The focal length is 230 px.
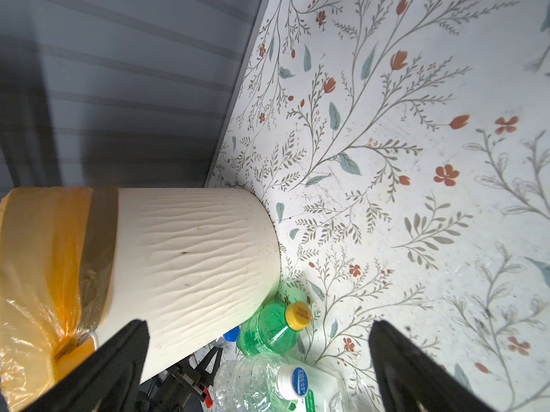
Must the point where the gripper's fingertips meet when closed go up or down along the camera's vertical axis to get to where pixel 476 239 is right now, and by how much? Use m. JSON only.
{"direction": "up", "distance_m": 0.025}

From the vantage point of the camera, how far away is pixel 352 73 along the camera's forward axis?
24.9 cm

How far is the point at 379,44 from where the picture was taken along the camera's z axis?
0.226 metres

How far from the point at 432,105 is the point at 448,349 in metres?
0.197

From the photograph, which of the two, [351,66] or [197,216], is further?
[197,216]

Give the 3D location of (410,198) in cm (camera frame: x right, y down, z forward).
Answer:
(12.3, -0.6, 22.2)

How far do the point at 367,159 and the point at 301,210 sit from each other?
0.110 metres

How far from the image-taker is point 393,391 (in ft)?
0.294

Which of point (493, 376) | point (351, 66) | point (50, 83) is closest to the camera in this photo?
point (493, 376)

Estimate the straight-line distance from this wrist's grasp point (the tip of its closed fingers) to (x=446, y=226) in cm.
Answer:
18.9

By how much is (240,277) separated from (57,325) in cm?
18.7

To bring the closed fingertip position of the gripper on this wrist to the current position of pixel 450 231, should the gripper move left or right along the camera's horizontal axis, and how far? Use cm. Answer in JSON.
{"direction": "right", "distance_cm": 15.2}

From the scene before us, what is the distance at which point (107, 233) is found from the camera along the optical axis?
0.733 feet

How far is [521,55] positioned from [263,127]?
0.273 m

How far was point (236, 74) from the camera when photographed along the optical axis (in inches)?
17.08

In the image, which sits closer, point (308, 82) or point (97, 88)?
point (308, 82)

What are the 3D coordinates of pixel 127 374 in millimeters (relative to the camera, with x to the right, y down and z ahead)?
(-49, 52, 74)

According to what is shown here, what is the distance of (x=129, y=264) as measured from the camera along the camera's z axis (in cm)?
22.3

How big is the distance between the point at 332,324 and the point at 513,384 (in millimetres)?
159

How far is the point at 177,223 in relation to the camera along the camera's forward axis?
0.275m

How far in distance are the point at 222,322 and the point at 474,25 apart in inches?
14.54

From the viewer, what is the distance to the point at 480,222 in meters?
0.189

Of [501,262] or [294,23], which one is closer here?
[501,262]

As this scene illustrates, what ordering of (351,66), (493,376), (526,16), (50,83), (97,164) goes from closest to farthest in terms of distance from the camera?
(526,16), (493,376), (351,66), (50,83), (97,164)

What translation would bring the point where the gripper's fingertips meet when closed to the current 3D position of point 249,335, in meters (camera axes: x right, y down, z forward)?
(-0.034, 0.135, 0.259)

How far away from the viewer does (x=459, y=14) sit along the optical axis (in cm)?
18.3

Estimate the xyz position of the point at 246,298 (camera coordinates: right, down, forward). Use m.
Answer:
(-0.042, 0.122, 0.326)
